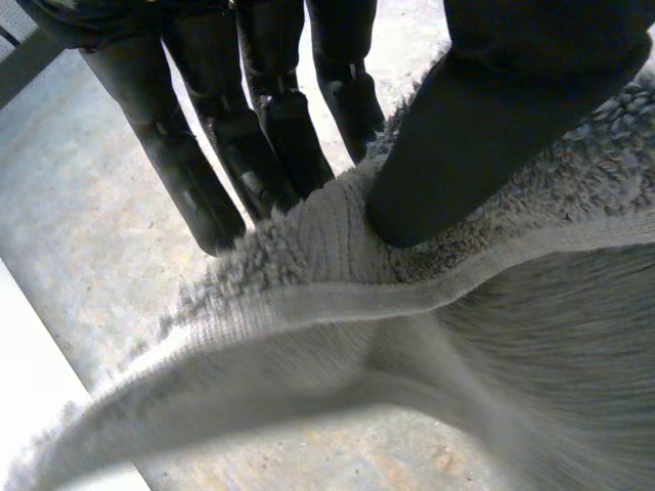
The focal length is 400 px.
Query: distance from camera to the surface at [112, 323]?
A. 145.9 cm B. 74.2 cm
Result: B
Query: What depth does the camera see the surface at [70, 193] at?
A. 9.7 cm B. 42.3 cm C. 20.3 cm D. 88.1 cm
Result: D
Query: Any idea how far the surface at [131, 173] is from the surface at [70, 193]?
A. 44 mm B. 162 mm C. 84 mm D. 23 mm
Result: B
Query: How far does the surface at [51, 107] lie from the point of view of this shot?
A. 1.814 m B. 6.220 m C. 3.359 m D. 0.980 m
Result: D
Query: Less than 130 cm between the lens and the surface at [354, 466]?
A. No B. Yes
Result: B
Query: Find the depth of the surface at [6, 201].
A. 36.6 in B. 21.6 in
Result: A
